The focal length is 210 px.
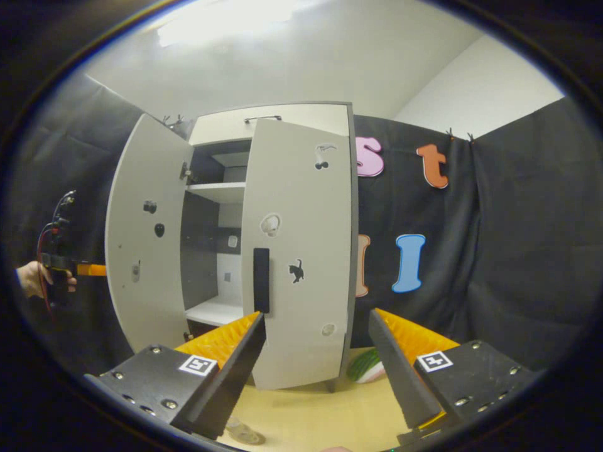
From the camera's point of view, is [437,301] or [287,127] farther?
[437,301]

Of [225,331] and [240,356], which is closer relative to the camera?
[240,356]

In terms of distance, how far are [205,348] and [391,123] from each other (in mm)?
1246

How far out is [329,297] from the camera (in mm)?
474

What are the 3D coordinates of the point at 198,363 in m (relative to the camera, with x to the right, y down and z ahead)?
(-0.053, 0.076, 0.067)

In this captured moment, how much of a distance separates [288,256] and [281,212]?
11.2 centimetres

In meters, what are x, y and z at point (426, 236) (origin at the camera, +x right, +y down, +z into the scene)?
(0.609, 0.058, 0.847)

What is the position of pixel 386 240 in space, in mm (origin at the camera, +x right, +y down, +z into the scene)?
(388, 76, 856)

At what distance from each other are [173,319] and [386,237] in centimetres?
90.4

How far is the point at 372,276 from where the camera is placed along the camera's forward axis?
84.9 cm

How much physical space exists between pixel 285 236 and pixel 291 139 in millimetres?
262

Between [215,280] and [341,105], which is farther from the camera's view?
[215,280]

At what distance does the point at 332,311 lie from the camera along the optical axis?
1.555ft

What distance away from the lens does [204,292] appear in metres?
0.658

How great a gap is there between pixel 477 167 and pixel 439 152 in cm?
29.4

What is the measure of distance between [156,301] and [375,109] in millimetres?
2852

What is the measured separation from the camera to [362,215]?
0.867m

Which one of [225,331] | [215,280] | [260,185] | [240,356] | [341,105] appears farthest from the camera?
[215,280]

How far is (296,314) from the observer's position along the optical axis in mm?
446

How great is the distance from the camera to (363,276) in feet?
2.793

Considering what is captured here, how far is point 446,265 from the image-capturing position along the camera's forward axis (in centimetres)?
81.1

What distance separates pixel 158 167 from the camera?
0.402m

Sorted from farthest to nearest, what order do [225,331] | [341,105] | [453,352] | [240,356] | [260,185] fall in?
1. [341,105]
2. [260,185]
3. [225,331]
4. [240,356]
5. [453,352]
